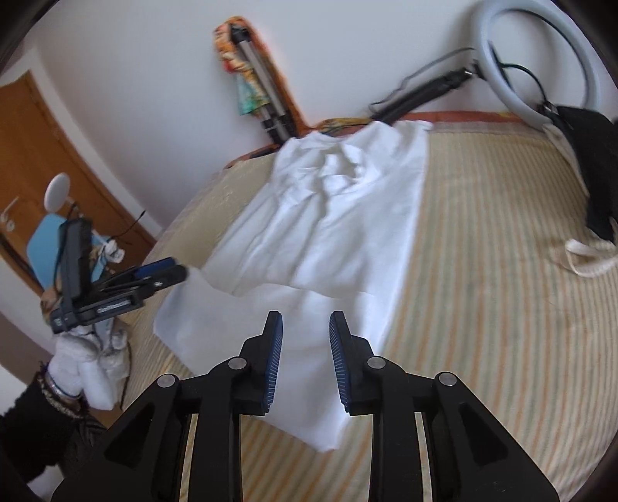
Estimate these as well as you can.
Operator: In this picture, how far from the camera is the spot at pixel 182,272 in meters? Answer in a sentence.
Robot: The camera's distance to the spot at pixel 182,272 comes out to 0.235 meters.
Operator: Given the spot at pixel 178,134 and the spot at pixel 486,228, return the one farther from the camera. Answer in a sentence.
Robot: Looking at the spot at pixel 178,134 and the spot at pixel 486,228, the one further back is the spot at pixel 178,134.
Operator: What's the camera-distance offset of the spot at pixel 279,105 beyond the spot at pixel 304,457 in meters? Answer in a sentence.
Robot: From the viewpoint, the spot at pixel 279,105 is farther than the spot at pixel 304,457 by approximately 0.282 meters.
